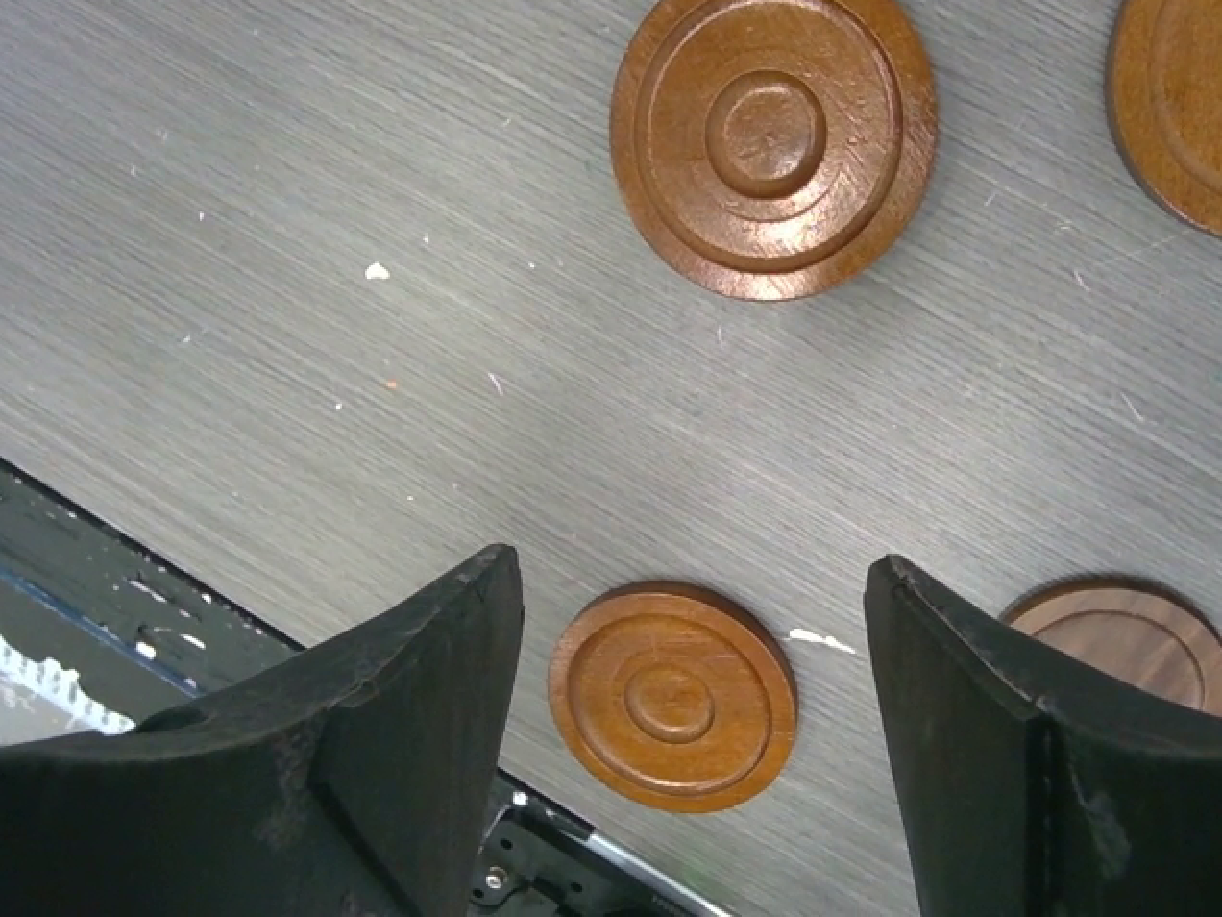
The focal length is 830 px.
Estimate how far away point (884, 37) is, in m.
0.26
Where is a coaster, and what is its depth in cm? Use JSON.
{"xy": [771, 100], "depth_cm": 27.3}
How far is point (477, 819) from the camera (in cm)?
12.2
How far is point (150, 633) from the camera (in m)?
0.43
